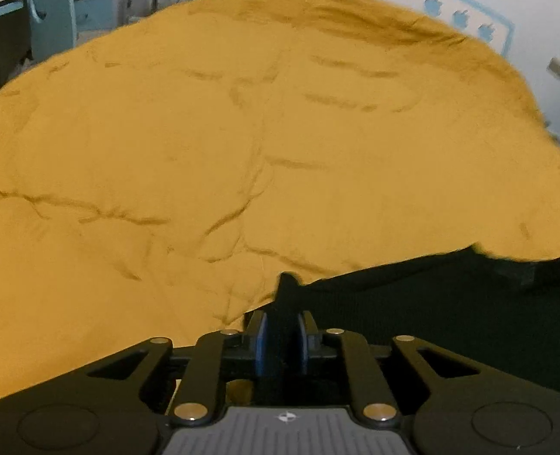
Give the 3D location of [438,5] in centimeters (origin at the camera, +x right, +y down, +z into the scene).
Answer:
(80.7, -116.0, 122.3)

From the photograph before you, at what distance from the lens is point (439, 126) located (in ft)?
1.470

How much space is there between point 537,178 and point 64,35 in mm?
1201

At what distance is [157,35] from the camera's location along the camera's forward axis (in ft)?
1.770

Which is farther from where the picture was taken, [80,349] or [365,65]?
[365,65]

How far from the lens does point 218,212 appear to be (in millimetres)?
216

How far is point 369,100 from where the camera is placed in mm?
453

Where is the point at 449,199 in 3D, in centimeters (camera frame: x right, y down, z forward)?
(17.0, -2.9, 29.1)

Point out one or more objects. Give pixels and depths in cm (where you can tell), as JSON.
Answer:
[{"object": "black garment", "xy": [457, 299]}, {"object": "mustard-yellow bedspread", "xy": [198, 148], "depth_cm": 26.2}]

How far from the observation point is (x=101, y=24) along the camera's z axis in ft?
3.753

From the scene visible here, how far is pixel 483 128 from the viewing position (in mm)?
547

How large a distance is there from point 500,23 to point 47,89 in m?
1.974

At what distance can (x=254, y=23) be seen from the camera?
0.851 metres

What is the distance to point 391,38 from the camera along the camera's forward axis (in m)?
1.088

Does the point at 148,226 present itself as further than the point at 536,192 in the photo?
No

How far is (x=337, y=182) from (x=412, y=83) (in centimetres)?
57.1

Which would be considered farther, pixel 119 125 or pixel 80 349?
pixel 119 125

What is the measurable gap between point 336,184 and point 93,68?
0.374 m
